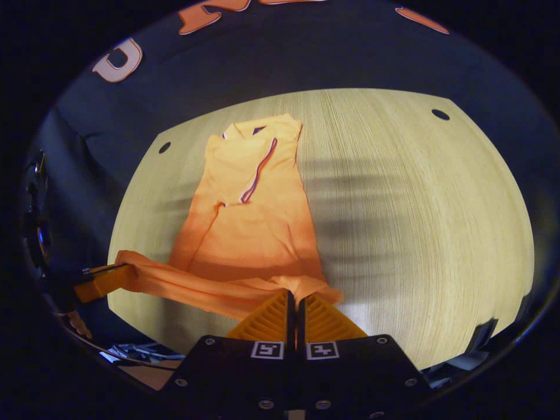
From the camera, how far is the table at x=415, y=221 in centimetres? 21.3 centimeters
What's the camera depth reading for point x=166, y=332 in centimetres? 23.0 centimeters
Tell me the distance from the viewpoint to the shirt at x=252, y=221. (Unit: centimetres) 27.4 centimeters
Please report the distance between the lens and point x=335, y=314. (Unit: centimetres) 9.9 centimeters
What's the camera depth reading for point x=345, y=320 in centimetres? 9.1 centimeters
